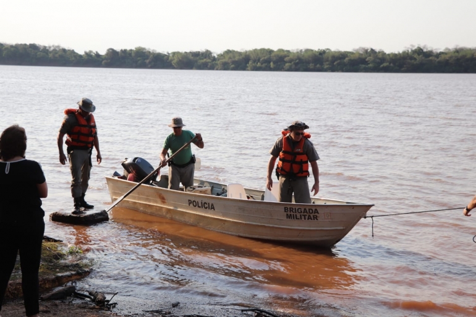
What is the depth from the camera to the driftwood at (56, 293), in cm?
528.9
